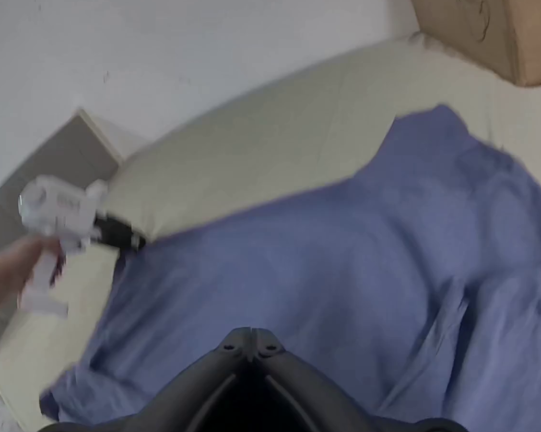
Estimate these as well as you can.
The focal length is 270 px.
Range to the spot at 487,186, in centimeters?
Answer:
22.9 centimeters
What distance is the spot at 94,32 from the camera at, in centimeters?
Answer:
85.0 centimeters
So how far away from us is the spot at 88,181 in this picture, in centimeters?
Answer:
109.2 centimeters
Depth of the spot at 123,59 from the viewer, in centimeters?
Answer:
95.2 centimeters
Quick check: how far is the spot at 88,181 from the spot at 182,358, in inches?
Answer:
46.0 inches
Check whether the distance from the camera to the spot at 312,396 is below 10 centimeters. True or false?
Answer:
true
